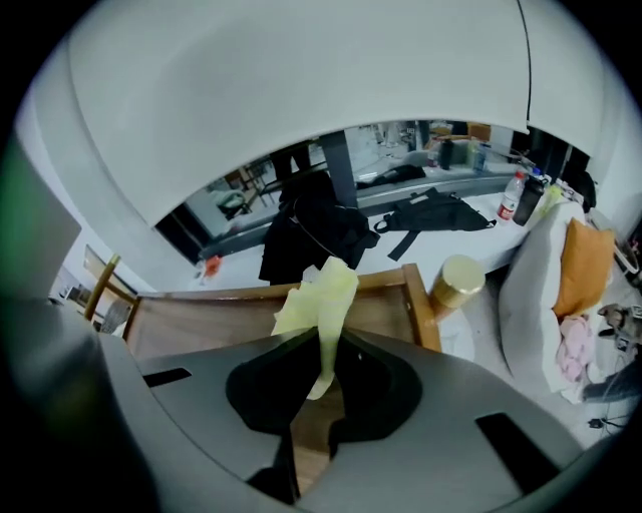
Operator: Checking: how far is the spot at [208, 293] from my camera right now? Use centimeters. Tell me briefly.
Robot: The scene depth at the spot at [208, 293] is 16.2 cm.
Operator: how far between the spot at [402, 212] and the spot at [430, 180]
Use centimeters. Use a full sentence.
Robot: The distance of the spot at [402, 212] from the spot at [430, 180] is about 32.3 cm.
Operator: quick q: the spot at [453, 168] farther from cam than the spot at [335, 283]? Yes or no?
Robot: Yes
Operator: Is the spot at [443, 138] nearer the camera than the spot at [402, 212] is? Yes or no?
Robot: No
Operator: What's the front-to-back distance from the spot at [430, 180] to the spot at [225, 244], relative to the camera? Use centimeters. Use a full sentence.
Robot: From the camera, the spot at [225, 244] is more distant than the spot at [430, 180] by 12.3 cm.
